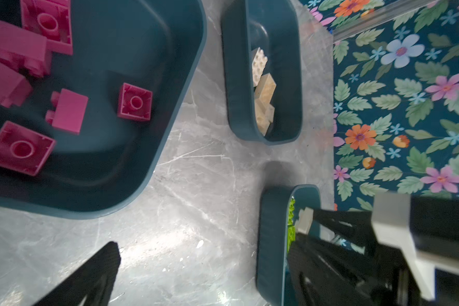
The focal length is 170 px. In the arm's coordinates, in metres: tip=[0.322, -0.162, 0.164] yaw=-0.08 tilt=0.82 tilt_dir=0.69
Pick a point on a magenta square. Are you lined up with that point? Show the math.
Magenta square: at (19, 150)
Where the gripper would land if it went straight down: (129, 204)
Gap right in the image ≈ -0.092 m
Gap up in the image ≈ 0.057 m
Image right, in the arm's axes = (cos(yaw), sin(yaw)) = (cos(-0.08), sin(-0.08)) = (0.997, -0.080)
Image up, in the arm's axes = (-sin(yaw), cos(yaw)) = (0.080, 0.997)
Move = gap right * image right + gap up * image up = -0.092 * (0.997, -0.080) + 0.057 * (0.080, 0.997) = (-0.087, 0.064) m
Goal = tip + move = (0.322, -0.162) + (-0.087, 0.064) = (0.235, -0.098) m
Length of the move = sqrt((-0.087)^2 + 0.064^2) = 0.108 m
Lined up (within 0.02 m)? 0.108 >= 0.02, so no
